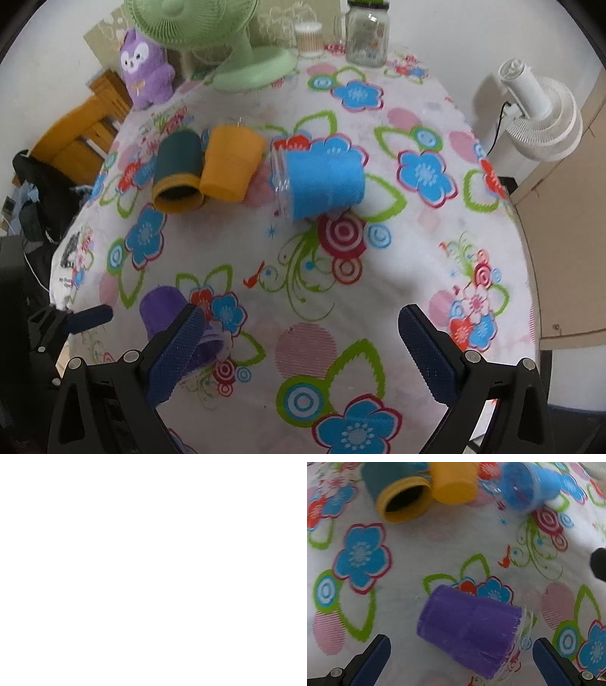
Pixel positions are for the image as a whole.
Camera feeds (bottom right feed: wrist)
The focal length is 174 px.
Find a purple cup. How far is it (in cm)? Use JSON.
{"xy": [470, 632], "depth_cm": 12.0}
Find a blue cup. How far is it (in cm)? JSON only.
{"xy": [527, 484], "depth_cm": 20.1}
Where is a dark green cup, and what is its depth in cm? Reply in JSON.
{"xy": [394, 486], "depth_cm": 14.7}
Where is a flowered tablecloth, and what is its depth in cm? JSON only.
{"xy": [402, 560], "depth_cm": 19.1}
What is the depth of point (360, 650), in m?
0.165
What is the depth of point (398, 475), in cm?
15.1
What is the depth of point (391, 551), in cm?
19.2
